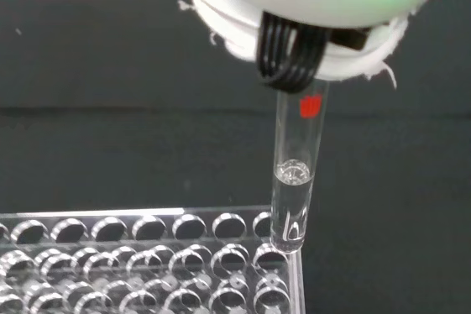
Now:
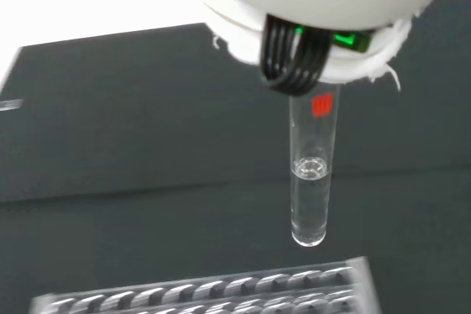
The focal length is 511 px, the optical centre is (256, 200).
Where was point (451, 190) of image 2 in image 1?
[415, 142]
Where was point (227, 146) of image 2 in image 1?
[166, 70]
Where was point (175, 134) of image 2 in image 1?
[107, 52]
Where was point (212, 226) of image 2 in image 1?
[135, 159]
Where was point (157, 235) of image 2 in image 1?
[67, 163]
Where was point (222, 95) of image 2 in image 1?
[169, 13]
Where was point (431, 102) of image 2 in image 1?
[404, 44]
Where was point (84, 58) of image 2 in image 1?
out of view
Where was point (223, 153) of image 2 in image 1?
[161, 78]
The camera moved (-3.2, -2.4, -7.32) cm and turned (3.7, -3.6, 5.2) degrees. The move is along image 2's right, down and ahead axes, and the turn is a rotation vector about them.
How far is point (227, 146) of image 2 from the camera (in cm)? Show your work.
Same point in image 1: (166, 70)
Lens distortion: small
Corrected for the turn = (166, 70) rotated by (-3.7, 3.6, -5.2) degrees = (190, 113)
Disparity in x = 190 - 227 = -37 px
Pixels from centre = 190 - 256 = -66 px
Depth = (focal length * move right - pixels from centre * move ahead) / disparity = (511 * (-3.2) - (-66) * (-7.32)) / (-37) = (-1635.2 - 483.12) / (-37) = -2118.32 / (-37) = 57.3 cm
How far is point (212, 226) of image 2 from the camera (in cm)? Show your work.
Same point in image 1: (135, 159)
Lens distortion: small
Corrected for the turn = (135, 159) rotated by (-3.7, 3.6, -5.2) degrees = (167, 202)
Disparity in x = 167 - 212 = -45 px
Pixels from centre = 167 - 256 = -89 px
Depth = (focal length * move right - pixels from centre * move ahead) / disparity = (511 * (-3.2) - (-89) * (-7.32)) / (-45) = (-1635.2 - 651.48) / (-45) = -2286.68 / (-45) = 50.8 cm
